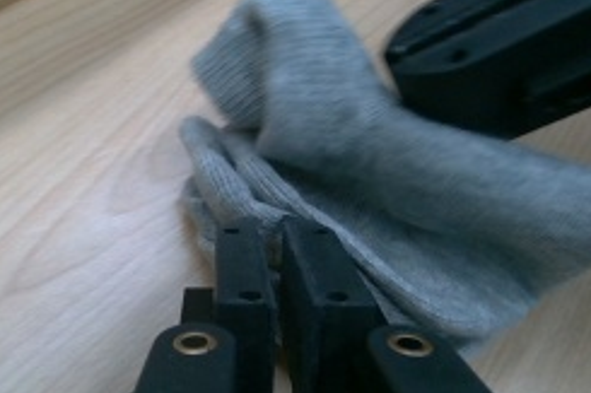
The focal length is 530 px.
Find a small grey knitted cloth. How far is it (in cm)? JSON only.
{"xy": [469, 218], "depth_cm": 8.7}
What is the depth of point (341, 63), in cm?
9.1
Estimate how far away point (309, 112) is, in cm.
9.2
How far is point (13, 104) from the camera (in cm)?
15.0
